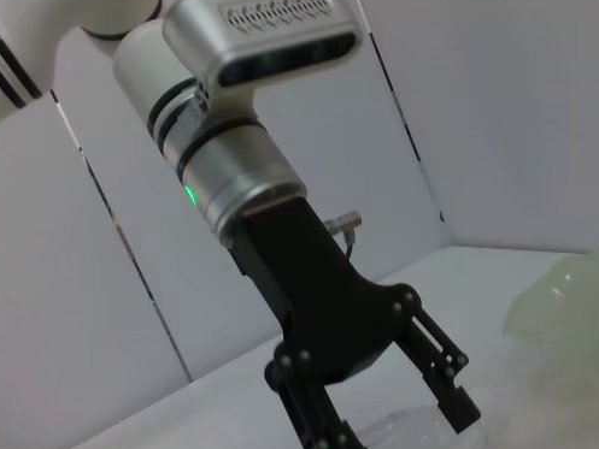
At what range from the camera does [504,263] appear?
0.861 m

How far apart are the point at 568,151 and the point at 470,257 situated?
25.0 centimetres

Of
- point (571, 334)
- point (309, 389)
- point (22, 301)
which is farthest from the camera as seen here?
point (22, 301)

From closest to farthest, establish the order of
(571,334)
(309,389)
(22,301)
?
(309,389) → (571,334) → (22,301)

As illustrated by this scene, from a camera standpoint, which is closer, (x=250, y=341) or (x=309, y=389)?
(x=309, y=389)

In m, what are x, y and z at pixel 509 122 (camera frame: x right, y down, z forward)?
(0.225, -0.110, 0.780)

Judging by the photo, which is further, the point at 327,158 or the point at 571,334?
the point at 327,158

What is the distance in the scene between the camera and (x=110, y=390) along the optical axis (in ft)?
2.930

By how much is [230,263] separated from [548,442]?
52.6 cm

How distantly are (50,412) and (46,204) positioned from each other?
0.802 feet

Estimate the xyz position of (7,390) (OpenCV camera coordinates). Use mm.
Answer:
(-333, 191, 851)

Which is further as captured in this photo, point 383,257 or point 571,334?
point 383,257

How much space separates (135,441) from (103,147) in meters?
0.336

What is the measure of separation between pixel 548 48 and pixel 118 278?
545mm

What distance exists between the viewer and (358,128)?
37.70 inches

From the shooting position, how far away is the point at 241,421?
0.726 m

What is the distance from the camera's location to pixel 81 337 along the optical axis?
87.7 centimetres

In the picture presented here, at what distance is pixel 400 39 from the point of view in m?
0.898

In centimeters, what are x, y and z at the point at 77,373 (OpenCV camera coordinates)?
(-26.3, 17.8, 87.8)

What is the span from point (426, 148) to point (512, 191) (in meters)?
0.162

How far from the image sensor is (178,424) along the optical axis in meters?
0.795

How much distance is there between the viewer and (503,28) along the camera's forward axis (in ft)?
2.377

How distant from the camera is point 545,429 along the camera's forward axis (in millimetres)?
492
